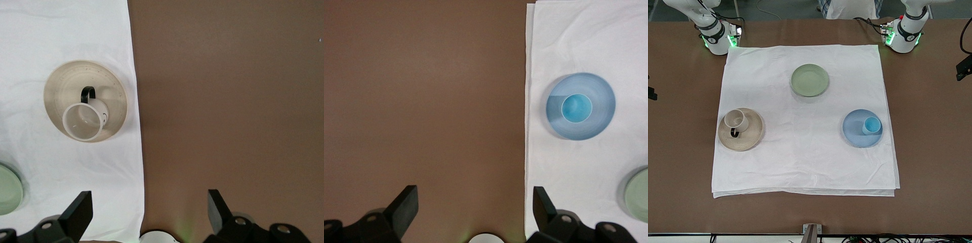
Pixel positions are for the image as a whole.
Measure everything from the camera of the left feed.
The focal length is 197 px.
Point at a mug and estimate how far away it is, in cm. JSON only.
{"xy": [84, 121], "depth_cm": 56.0}
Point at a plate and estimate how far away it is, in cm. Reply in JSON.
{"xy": [63, 83], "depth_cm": 52.5}
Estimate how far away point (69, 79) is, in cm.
52.2
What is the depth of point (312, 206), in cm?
64.2
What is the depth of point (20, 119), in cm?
56.4
